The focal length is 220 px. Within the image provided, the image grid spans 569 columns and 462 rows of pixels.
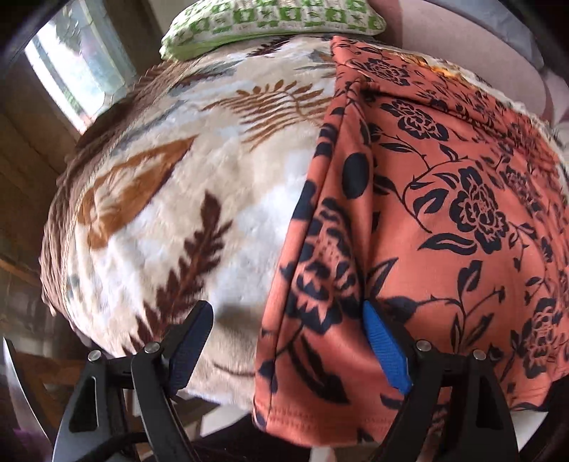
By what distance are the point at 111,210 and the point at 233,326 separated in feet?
0.532

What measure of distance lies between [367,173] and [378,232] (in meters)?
0.037

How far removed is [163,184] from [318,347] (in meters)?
0.173

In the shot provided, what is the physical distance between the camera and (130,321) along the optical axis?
129 millimetres

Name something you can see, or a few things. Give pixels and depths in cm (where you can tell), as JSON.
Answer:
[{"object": "bright window", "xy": [78, 74]}, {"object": "garment", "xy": [408, 213], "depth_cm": 12.8}, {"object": "blanket", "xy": [170, 198], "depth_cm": 15.8}]

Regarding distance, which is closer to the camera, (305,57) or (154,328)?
(154,328)

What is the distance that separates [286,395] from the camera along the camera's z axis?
3.48 inches

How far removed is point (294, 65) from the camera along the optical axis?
253 millimetres

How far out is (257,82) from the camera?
233mm

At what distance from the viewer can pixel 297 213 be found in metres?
0.114

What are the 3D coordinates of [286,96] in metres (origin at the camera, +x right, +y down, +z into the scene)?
(0.003, -0.165, 0.203)

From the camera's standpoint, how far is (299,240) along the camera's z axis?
11.0 centimetres

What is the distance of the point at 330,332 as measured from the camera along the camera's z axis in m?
0.096

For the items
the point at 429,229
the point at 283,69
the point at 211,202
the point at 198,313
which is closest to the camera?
the point at 198,313

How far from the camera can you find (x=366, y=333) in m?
0.099

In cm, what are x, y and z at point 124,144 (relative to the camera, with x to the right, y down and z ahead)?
(-21.3, -13.4, 21.1)

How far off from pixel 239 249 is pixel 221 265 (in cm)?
1.6

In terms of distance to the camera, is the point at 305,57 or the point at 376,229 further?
the point at 305,57
